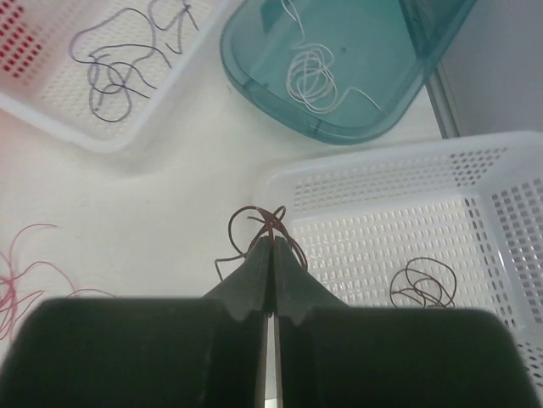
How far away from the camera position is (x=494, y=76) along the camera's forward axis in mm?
469

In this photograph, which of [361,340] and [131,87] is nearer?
[361,340]

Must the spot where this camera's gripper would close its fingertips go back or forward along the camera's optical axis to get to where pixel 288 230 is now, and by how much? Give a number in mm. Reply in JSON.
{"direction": "forward", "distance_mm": 286}

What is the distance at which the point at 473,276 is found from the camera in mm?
431

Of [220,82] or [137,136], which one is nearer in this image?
[137,136]

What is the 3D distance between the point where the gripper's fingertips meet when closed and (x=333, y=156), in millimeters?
237

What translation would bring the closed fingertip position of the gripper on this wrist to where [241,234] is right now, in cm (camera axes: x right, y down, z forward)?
(-4.3, 2.4, 30.0)

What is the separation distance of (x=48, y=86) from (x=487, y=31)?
25.64 inches

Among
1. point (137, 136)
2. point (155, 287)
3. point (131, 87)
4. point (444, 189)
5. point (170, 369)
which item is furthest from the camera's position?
point (131, 87)

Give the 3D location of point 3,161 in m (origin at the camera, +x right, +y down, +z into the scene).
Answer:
(-0.387, -0.058, 0.467)

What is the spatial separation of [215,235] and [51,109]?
31.6cm

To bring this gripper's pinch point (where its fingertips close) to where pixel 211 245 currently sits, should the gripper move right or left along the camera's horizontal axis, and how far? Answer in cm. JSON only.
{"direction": "left", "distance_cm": 8.2}

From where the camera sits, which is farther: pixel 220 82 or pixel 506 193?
pixel 220 82

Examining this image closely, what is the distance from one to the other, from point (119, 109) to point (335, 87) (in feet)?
1.080

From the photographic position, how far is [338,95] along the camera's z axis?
510mm

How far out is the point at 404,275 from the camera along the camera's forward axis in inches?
16.68

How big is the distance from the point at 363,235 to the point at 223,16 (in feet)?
1.108

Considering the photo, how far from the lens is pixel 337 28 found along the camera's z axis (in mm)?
559

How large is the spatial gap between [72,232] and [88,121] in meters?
0.166

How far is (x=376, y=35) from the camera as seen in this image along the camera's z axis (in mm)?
563

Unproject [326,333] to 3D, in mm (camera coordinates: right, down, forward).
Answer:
(5, 13, 32)

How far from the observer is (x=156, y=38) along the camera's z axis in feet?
1.748

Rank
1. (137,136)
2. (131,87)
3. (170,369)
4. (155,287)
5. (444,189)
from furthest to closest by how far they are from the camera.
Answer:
(131,87), (444,189), (155,287), (137,136), (170,369)

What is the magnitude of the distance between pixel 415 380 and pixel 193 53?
0.428 m

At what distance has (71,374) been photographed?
0.098ft

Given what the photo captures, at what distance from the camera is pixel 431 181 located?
440 millimetres

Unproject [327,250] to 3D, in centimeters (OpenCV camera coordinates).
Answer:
(6.9, 6.1, 43.2)
